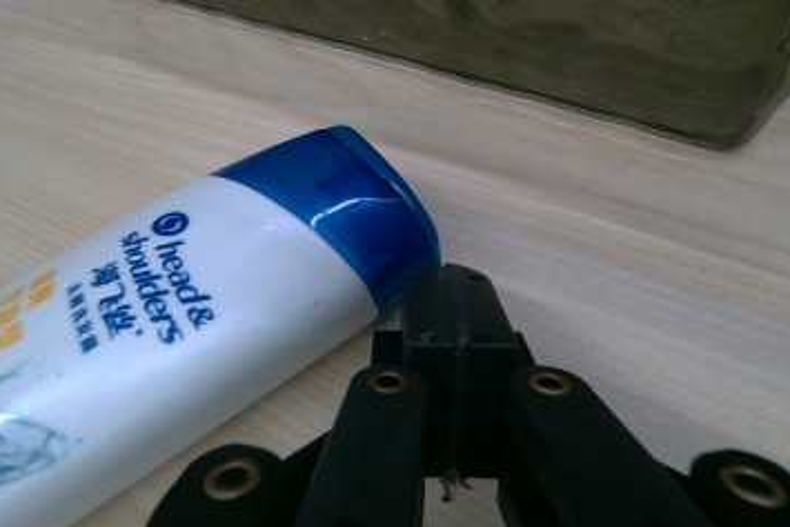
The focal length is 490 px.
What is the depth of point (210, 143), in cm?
16.0
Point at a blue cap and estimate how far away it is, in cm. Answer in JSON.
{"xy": [323, 172], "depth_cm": 11.0}
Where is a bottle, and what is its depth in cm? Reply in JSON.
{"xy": [96, 363], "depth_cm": 9.4}
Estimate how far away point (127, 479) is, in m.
0.10
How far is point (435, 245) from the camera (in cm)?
9.7
